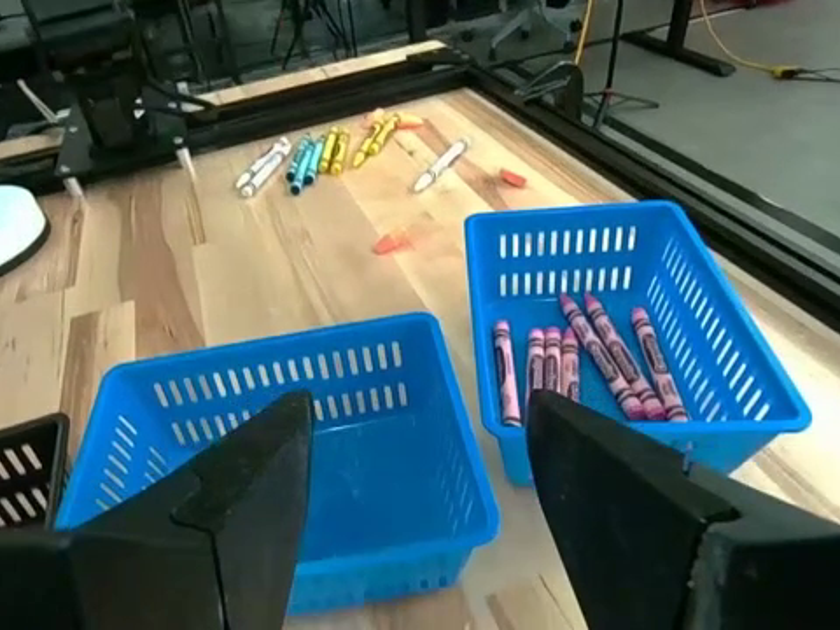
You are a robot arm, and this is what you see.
Measured in the wrist cam image, the blue basket @ (401, 517)'s vertical distance from the end effector's aim line is 11.3 cm down.
The arm's lateral step to align the jaws with the pink crayon @ (641, 324) is 13.3 cm to the right.
